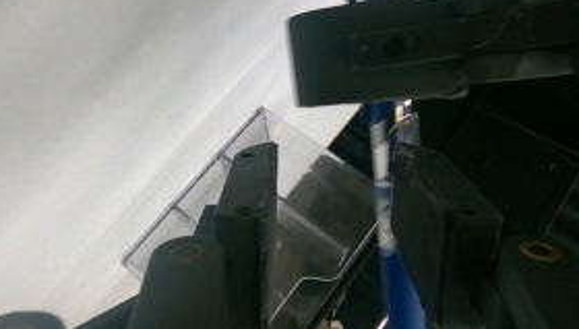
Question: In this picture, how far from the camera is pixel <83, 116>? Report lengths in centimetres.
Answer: 16.1 centimetres.

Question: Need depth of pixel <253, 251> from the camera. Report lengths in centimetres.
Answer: 8.0 centimetres.

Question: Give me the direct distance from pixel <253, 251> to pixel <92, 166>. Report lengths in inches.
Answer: 4.9 inches.

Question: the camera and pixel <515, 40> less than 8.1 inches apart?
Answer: Yes.

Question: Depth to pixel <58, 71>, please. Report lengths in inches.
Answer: 5.5 inches.

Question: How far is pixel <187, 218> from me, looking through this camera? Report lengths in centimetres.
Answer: 25.9 centimetres.

